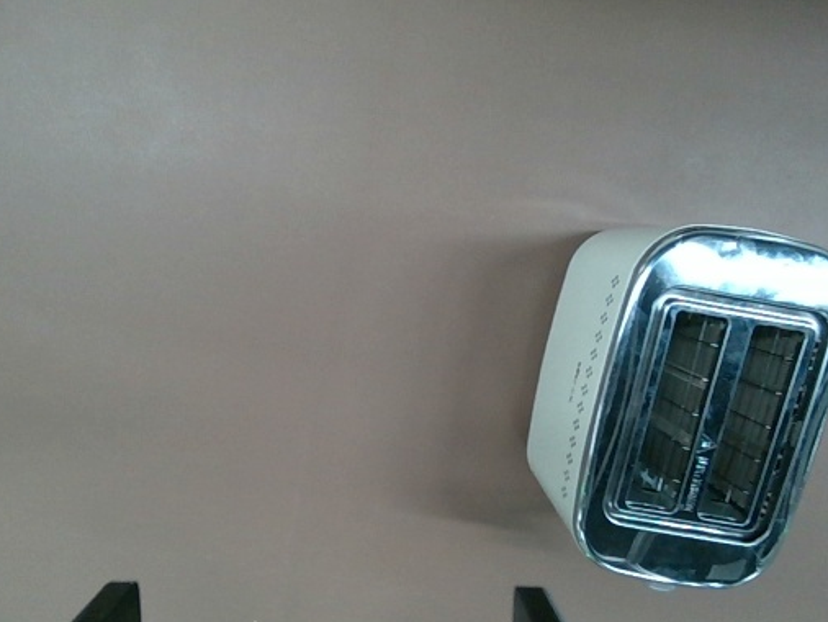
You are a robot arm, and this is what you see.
**Question:** For a two-finger grasp, how wide is the toaster?
**Answer:** 8.3 in

